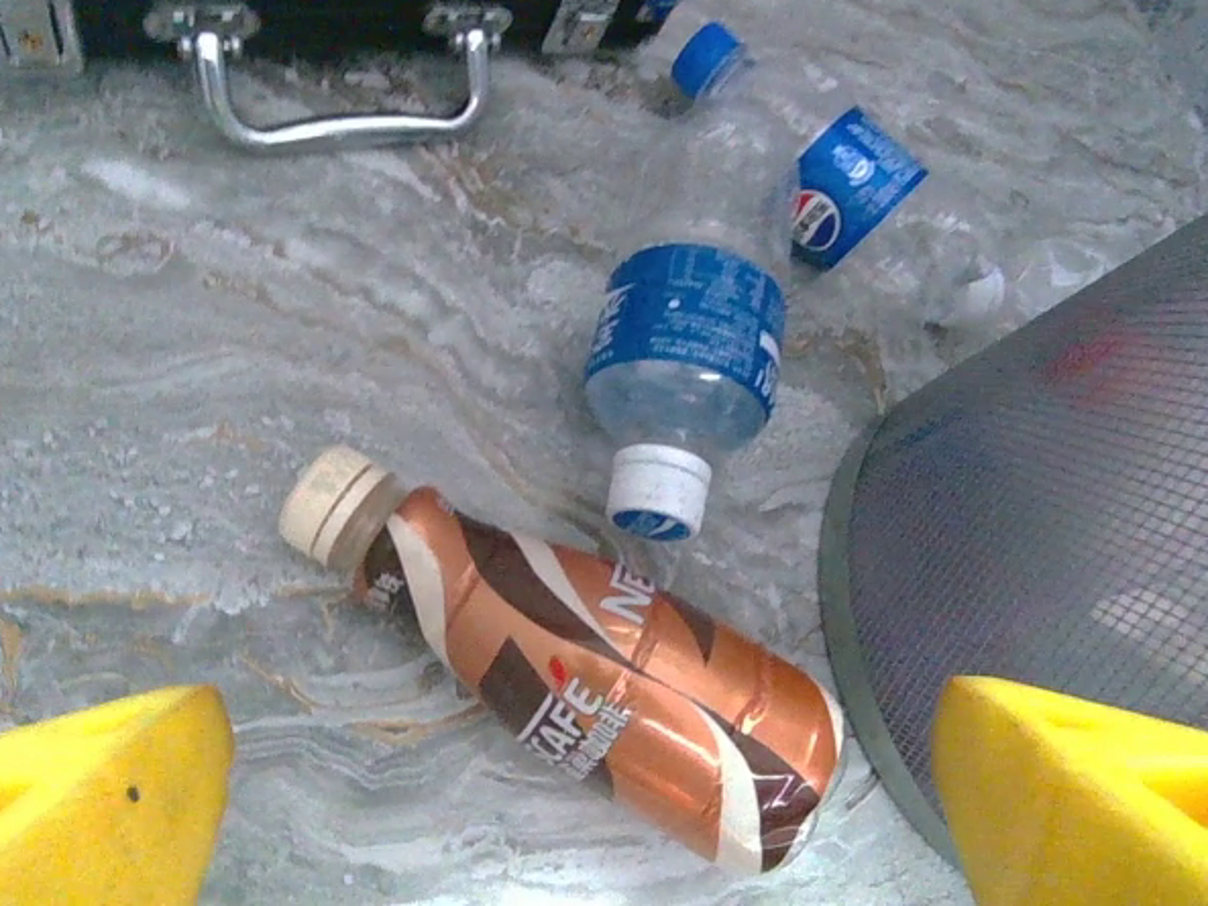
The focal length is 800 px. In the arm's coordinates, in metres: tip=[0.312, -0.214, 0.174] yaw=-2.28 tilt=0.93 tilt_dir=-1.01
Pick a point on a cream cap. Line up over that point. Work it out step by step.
Cream cap: pixel (333, 507)
Spot straight below the gripper: (372, 763)
Error right in the picture ~ -0.021 m
Error up in the picture ~ 0.063 m
Picture right, in the arm's axes = (cos(yaw), sin(yaw)) = (cos(-2.28), sin(-2.28)) = (-0.651, -0.759)
Picture up, in the arm's axes = (-sin(yaw), cos(yaw)) = (0.759, -0.651)
Move = error right * picture right + error up * picture up = -0.021 * (-0.651, -0.759) + 0.063 * (0.759, -0.651) = (0.061, -0.025) m
Target = tip + move = (0.312, -0.214) + (0.061, -0.025) = (0.373, -0.239) m
Length of the move = sqrt(0.061**2 + (-0.025)**2) = 0.066 m
Lined up before moving (within 0.02 m)? 0.066 >= 0.02, so no
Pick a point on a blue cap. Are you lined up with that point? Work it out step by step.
Blue cap: pixel (707, 60)
Spot straight below the gripper: (372, 763)
Error right in the picture ~ 0.106 m
Error up in the picture ~ 0.276 m
Picture right, in the arm's axes = (cos(yaw), sin(yaw)) = (cos(-2.28), sin(-2.28)) = (-0.651, -0.759)
Picture up, in the arm's axes = (-sin(yaw), cos(yaw)) = (0.759, -0.651)
Move = error right * picture right + error up * picture up = 0.106 * (-0.651, -0.759) + 0.276 * (0.759, -0.651) = (0.140, -0.260) m
Target = tip + move = (0.312, -0.214) + (0.140, -0.260) = (0.452, -0.474) m
Length of the move = sqrt(0.140**2 + (-0.260)**2) = 0.295 m
Lined up (within 0.02 m)? 0.295 >= 0.02, so no
